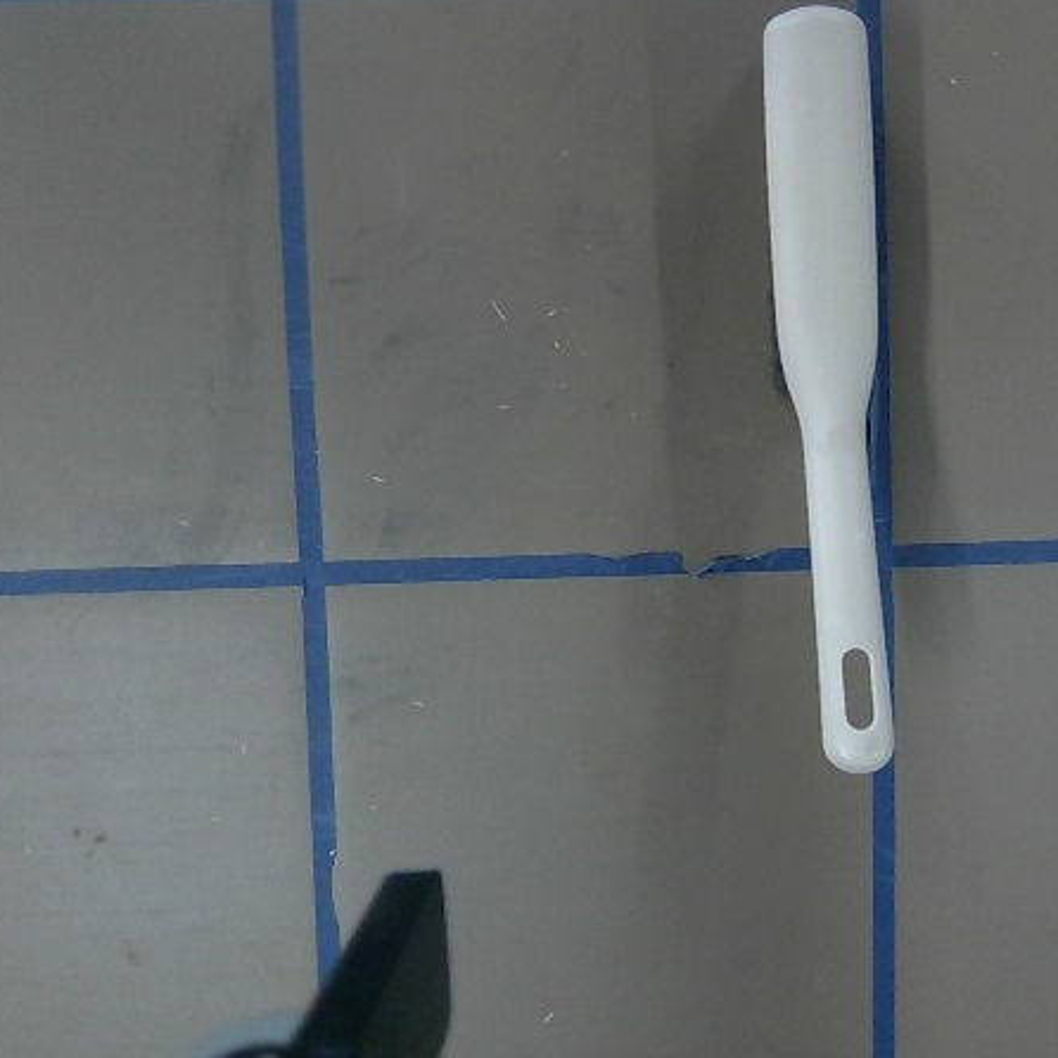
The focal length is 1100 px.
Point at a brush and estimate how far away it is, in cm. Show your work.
Position in the image: (831, 444)
Endpoints: (813, 8), (845, 771)
Apparent size = √((845 − 813)² + (771 − 8)²) = 764 px
Actual size ≈ 27.0 cm
Depth = focal length × actual size / apparent size = 1100 × 27.0 / 764 = 38.9 cm
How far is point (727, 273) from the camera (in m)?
0.453
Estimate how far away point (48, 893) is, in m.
0.459
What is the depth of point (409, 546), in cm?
45.5
